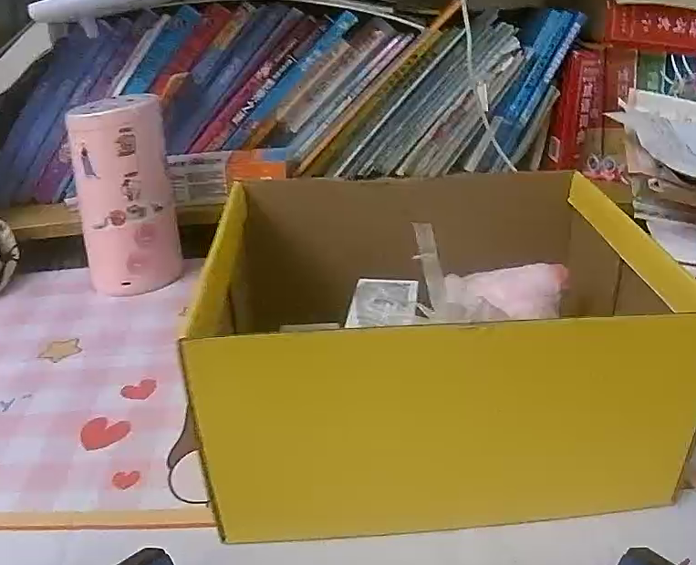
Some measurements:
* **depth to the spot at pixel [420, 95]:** 66.8 centimeters.
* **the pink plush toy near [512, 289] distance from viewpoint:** 38.9 centimeters.
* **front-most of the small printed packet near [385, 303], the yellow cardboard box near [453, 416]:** The yellow cardboard box.
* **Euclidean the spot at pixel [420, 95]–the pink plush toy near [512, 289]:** 34.0 centimeters.
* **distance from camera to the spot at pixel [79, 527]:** 32.7 centimeters.
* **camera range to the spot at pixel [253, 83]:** 66.0 centimeters.
